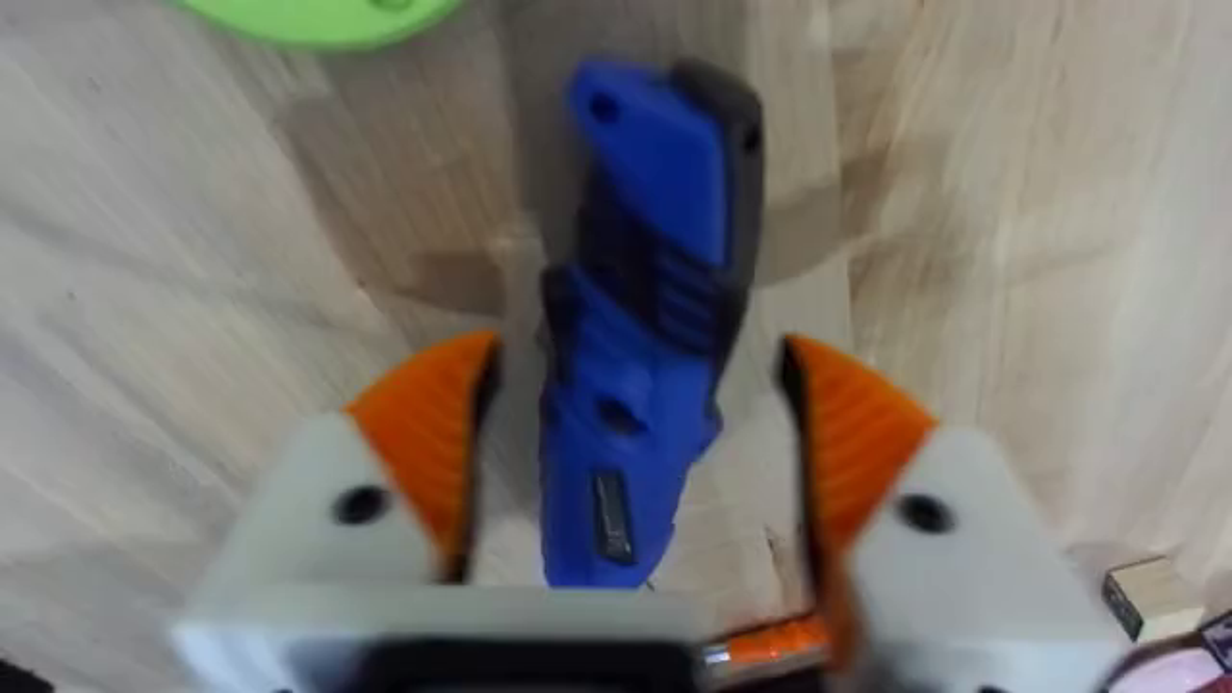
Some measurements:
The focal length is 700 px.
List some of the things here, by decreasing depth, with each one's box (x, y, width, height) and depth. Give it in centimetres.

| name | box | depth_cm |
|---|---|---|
| small wooden block | [1101, 556, 104, 87] | 36.4 |
| blue utility knife | [541, 60, 223, 527] | 16.7 |

